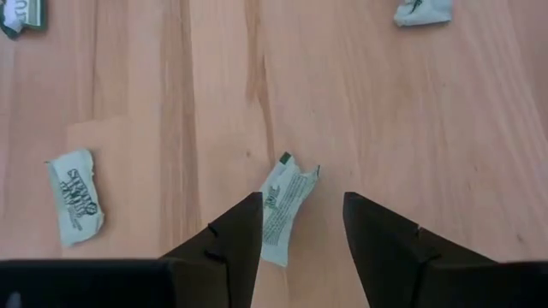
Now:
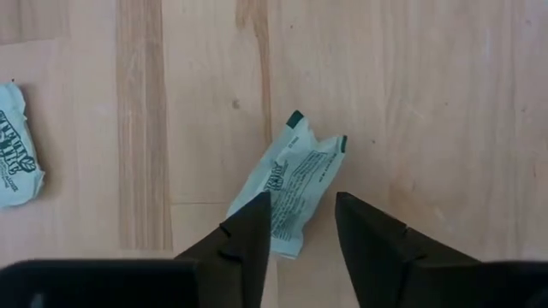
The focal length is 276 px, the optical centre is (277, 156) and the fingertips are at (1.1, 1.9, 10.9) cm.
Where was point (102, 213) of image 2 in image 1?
[147, 244]
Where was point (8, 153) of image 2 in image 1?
[76, 201]
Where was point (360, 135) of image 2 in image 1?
[340, 168]
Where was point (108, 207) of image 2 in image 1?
[152, 239]
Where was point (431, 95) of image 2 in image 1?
[388, 137]
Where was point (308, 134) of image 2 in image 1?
[295, 167]
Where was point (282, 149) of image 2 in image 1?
[275, 177]
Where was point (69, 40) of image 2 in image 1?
[127, 117]
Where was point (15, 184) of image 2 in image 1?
[81, 225]
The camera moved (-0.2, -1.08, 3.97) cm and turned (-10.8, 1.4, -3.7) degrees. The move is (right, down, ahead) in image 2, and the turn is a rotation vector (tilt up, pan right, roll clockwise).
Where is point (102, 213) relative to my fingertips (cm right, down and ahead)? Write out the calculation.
In image 1: (147, 244)
Lens distortion: small
Corrected for the turn = (147, 244) rotated by (10.8, -1.4, 3.7) degrees = (140, 182)
Parallax in x = 140 - 102 = 38 px
Pixels from centre = 140 - 277 = -137 px
Depth = (focal length * move right - pixels from centre * move ahead) / parallax = (276 * (-0.2) - (-137) * 3.97) / 38 = (-55.2 - (-543.89)) / 38 = 488.69 / 38 = 12.9 cm
Right of the camera = (x - centre x) * depth / focal length = (102 - 277) * 12.9 / 276 = -8.2 cm
Down from the camera = (y - centre y) * depth / focal length = (213 - 156) * 12.9 / 276 = 2.7 cm
From the fingertips = (right, down, depth) - fingertips = (-8.2, 2.7, 12.9) - (1.1, 1.9, 10.9) = (-9.3, 0.8, 2.0) cm
If I closed now, would that point be between the fingertips? no
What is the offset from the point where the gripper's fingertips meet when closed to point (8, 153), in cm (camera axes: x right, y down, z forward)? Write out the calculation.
In image 1: (76, 201)
Lens distortion: small
Corrected for the turn = (76, 201) rotated by (10.8, -1.4, 3.7) degrees = (66, 136)
Parallax in x = 66 - 8 = 58 px
Pixels from centre = 66 - 277 = -211 px
Depth = (focal length * move right - pixels from centre * move ahead) / parallax = (276 * (-0.2) - (-211) * 3.97) / 58 = (-55.2 - (-837.67)) / 58 = 782.47 / 58 = 13.5 cm
Right of the camera = (x - centre x) * depth / focal length = (8 - 277) * 13.5 / 276 = -13.2 cm
Down from the camera = (y - centre y) * depth / focal length = (153 - 156) * 13.5 / 276 = -0.1 cm
From the fingertips = (right, down, depth) - fingertips = (-13.2, -0.1, 13.5) - (1.1, 1.9, 10.9) = (-14.3, -2.0, 2.6) cm
If I closed now, would that point be between the fingertips? no
